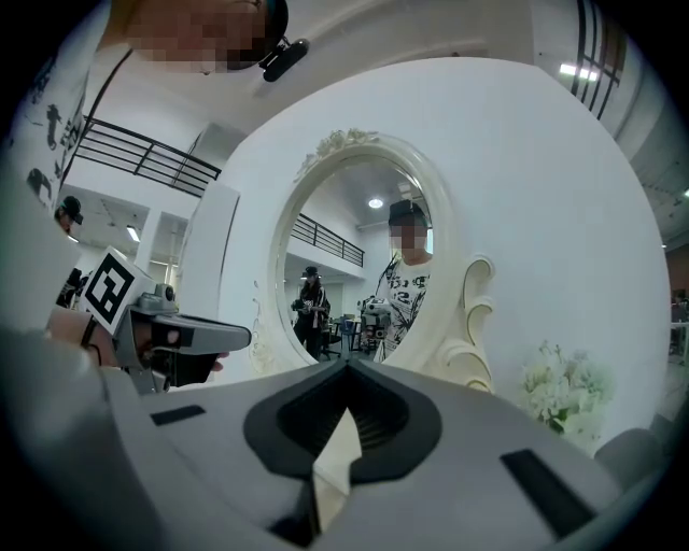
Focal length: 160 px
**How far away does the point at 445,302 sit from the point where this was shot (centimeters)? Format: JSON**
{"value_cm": 21.0}

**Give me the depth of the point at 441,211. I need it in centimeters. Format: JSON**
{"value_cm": 22.9}

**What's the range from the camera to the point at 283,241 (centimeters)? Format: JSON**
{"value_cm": 50.7}

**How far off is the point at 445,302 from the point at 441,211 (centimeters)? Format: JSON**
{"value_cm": 14.4}

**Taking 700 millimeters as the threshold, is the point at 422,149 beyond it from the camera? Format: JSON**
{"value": false}

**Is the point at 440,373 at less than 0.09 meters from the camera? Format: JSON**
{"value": false}

